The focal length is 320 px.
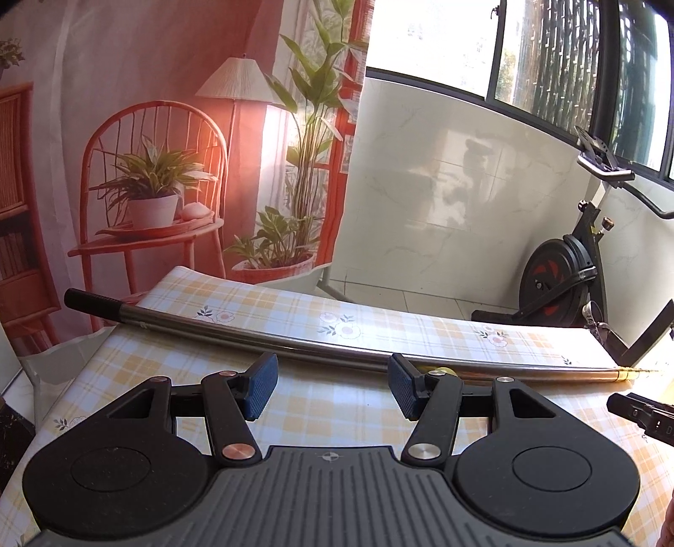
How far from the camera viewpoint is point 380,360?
1.266 ft

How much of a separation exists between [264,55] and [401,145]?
0.75 metres

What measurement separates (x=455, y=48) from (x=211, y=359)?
1.61 meters

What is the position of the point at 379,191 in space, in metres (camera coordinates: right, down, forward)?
(0.213, -0.422, 1.361)

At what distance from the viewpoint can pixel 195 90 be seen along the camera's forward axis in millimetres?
628

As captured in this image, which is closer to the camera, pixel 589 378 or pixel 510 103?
pixel 589 378

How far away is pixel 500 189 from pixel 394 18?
3.204ft

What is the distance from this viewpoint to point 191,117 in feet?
2.17

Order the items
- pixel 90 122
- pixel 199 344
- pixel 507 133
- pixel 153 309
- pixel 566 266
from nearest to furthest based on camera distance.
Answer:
pixel 199 344, pixel 153 309, pixel 90 122, pixel 566 266, pixel 507 133

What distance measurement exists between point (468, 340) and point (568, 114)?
1719mm

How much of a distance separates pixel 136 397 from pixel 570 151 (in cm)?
179.1

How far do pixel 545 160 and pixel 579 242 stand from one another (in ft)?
1.55

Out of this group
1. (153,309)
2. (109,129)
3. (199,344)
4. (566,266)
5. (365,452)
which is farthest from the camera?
(566,266)

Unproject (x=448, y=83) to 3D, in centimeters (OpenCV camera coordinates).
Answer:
(56.0, -96.8, 120.6)

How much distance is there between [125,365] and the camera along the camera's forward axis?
12.65 inches

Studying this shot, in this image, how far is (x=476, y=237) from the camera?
1439 millimetres

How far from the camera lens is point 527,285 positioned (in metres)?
1.33

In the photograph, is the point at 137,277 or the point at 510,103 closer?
the point at 137,277

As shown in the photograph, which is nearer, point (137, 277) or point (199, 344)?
point (199, 344)

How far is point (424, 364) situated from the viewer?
385 mm

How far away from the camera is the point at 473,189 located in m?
1.33

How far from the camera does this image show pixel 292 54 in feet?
2.43

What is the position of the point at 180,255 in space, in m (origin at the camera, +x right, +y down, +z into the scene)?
(-0.430, -0.086, 0.827)
